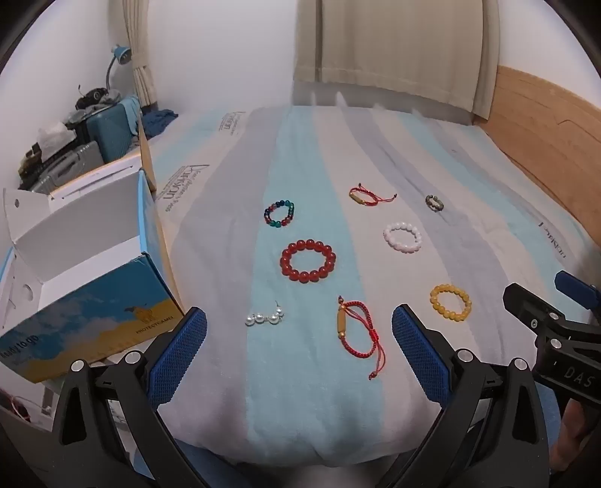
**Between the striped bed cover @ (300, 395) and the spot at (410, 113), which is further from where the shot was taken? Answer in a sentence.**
Of the two, the spot at (410, 113) and the striped bed cover @ (300, 395), the farther is the spot at (410, 113).

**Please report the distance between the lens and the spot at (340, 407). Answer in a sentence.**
The camera sees the spot at (340, 407) at a depth of 18.5 centimeters.

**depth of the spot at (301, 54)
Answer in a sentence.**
The camera is separated from the spot at (301, 54) by 83.1 centimeters.

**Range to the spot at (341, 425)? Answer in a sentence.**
From the lens, the spot at (341, 425) is about 17.1 centimeters away.

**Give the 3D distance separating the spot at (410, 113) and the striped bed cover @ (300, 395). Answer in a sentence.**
As the crow flies, the spot at (410, 113) to the striped bed cover @ (300, 395) is 149.4 centimeters.

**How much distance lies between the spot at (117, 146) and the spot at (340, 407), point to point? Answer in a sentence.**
Measured in 3D, the distance from the spot at (117, 146) to the spot at (340, 407) is 126.7 centimeters.

